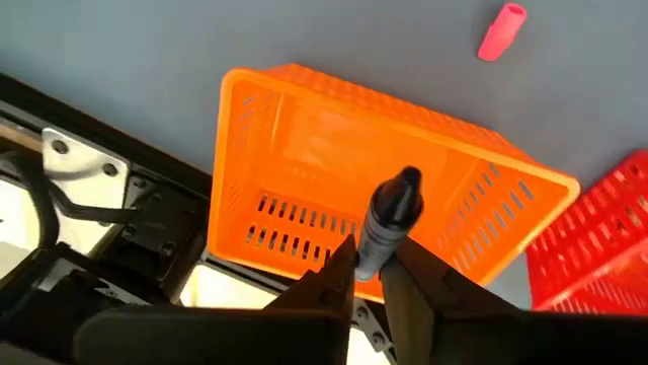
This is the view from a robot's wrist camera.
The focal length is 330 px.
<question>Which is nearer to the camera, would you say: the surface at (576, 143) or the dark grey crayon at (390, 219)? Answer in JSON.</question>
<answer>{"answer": "dark grey crayon at (390, 219)"}</answer>
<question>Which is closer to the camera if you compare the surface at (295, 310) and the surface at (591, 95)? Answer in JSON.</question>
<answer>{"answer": "surface at (295, 310)"}</answer>
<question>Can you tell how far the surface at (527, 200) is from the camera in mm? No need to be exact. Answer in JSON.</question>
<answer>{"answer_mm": 155}</answer>
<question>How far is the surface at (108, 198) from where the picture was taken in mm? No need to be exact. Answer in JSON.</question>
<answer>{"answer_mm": 220}</answer>
